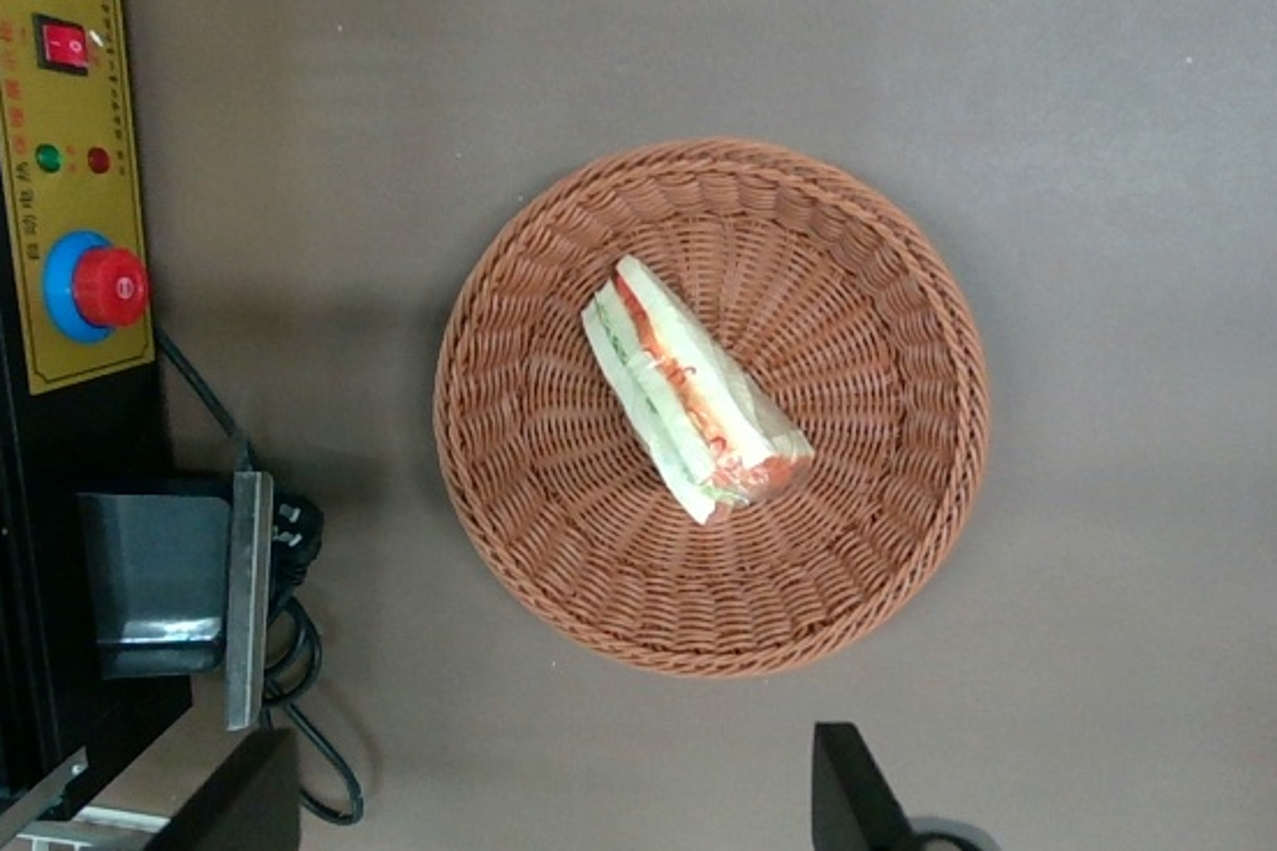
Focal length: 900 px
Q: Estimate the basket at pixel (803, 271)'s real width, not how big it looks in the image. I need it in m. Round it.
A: around 0.29 meters
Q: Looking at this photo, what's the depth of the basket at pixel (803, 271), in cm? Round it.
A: around 50 centimeters
